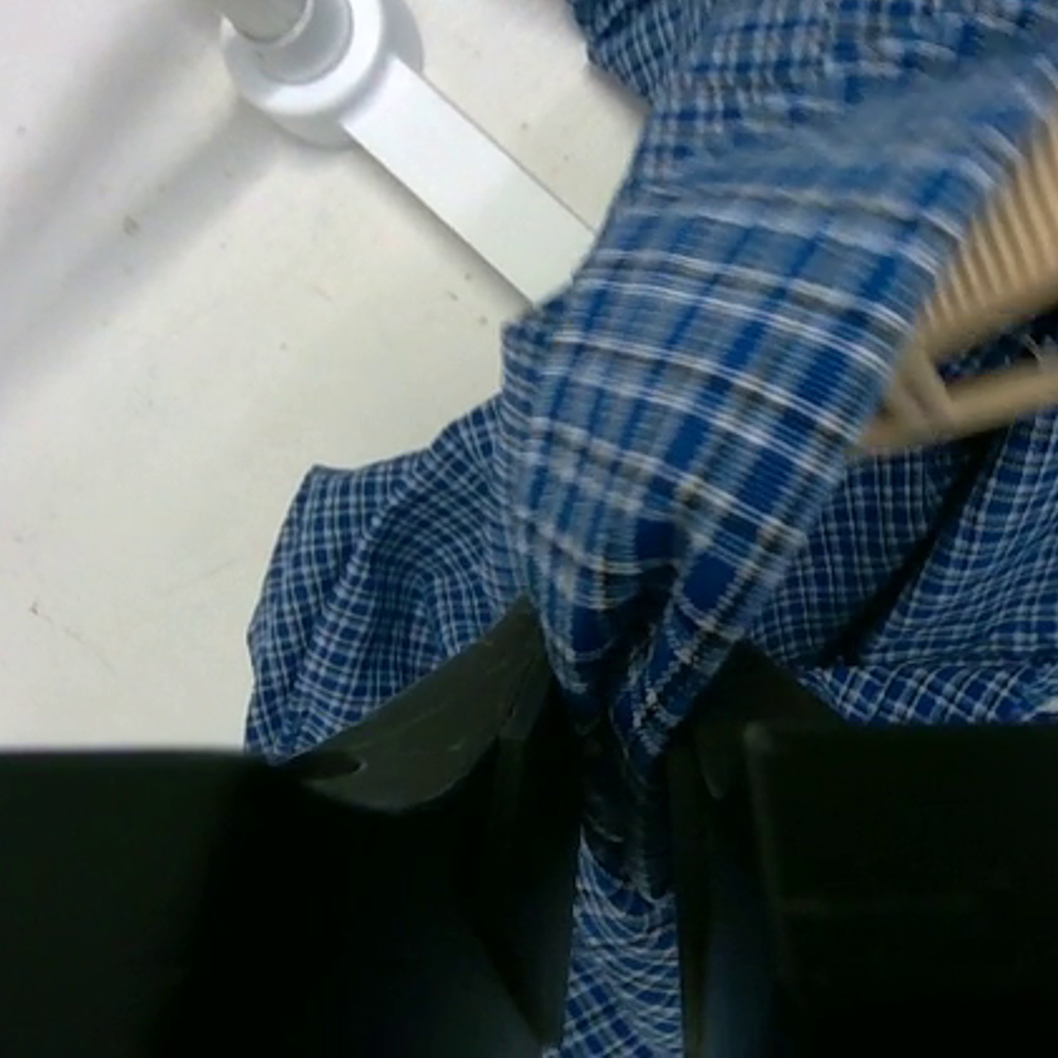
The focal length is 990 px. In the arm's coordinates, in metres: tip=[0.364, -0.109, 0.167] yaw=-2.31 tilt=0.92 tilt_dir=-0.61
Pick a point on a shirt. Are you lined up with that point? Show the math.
Shirt: pixel (679, 481)
Spot straight below the gripper: (732, 532)
Error right in the image ≈ 0.016 m (as if seen from straight overhead; perspective puts the point's pixel left of the landing spot)
Error up in the image ≈ 0.013 m
Image right, in the arm's axes = (cos(yaw), sin(yaw)) = (cos(-2.31), sin(-2.31)) = (-0.674, -0.739)
Image up, in the arm's axes = (-sin(yaw), cos(yaw)) = (0.739, -0.674)
Move = error right · image right + error up · image up = 0.016 · (-0.674, -0.739) + 0.013 · (0.739, -0.674) = (-0.001, -0.021) m
Target = tip + move = (0.364, -0.109) + (-0.001, -0.021) = (0.363, -0.130) m
Distance to move = √((-0.001)² + (-0.021)²) = 0.021 m
Lined up (within 0.02 m)? 0.021 ≥ 0.02, so no
